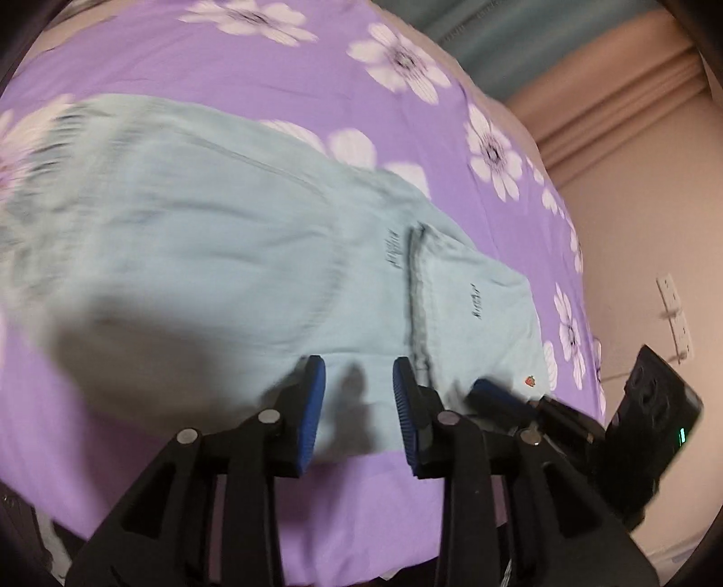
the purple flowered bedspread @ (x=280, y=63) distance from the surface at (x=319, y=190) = 9.0 in
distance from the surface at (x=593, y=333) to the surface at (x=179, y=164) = 57.8 in
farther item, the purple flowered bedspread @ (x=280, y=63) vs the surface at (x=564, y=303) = the surface at (x=564, y=303)
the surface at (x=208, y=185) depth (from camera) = 4.9 in
